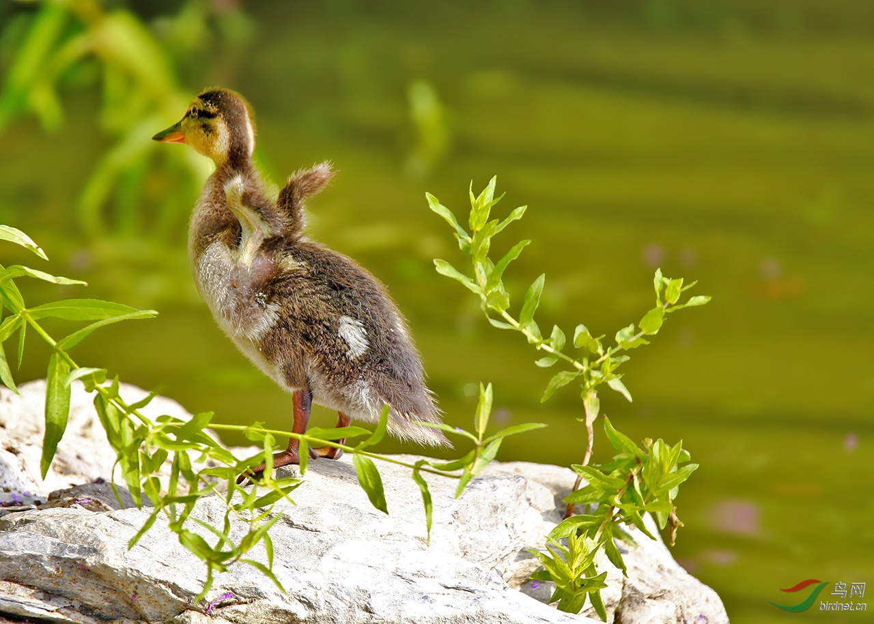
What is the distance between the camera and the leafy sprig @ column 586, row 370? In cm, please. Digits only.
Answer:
74.9
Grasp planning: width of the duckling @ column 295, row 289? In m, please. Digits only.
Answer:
0.074
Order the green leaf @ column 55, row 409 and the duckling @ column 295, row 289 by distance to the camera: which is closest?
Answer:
green leaf
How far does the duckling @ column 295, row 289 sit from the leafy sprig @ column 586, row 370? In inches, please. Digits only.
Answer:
6.1
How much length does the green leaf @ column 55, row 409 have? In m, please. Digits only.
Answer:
0.054
